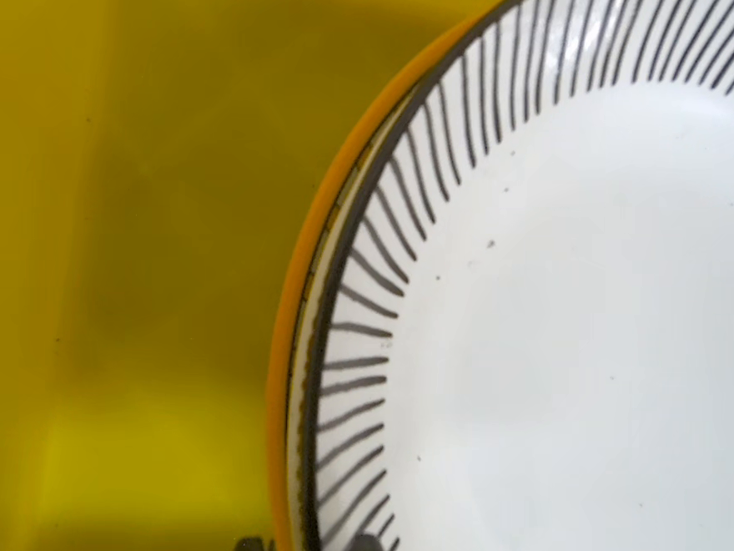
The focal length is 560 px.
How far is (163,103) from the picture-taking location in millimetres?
144

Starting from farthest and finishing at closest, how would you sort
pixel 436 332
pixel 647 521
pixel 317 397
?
pixel 647 521 > pixel 436 332 > pixel 317 397

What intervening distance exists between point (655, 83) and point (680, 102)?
0.010m

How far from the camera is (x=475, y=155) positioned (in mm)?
128

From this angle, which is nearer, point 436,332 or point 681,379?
point 436,332

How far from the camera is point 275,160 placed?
153 mm

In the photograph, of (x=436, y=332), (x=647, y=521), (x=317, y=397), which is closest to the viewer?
(x=317, y=397)

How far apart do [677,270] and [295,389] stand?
113mm

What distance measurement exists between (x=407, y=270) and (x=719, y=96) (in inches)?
3.79

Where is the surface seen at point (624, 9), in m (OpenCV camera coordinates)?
(0.057, -0.056, 0.130)

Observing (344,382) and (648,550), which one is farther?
(648,550)

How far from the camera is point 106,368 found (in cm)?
13.7

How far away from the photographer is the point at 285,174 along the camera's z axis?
0.153 m

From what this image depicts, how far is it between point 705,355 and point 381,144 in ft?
0.365

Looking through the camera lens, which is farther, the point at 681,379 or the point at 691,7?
the point at 681,379

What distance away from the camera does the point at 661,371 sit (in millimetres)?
156

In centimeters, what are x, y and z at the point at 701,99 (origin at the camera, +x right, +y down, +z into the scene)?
(8.5, -4.2, 15.3)

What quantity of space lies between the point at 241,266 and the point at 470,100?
0.231 feet

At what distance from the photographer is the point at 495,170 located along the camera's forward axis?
0.134m

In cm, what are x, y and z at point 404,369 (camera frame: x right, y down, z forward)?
(0.8, 1.9, 12.7)

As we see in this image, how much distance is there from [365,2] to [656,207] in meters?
0.094

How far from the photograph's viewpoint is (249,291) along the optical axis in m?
0.149

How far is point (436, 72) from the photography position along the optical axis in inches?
4.18
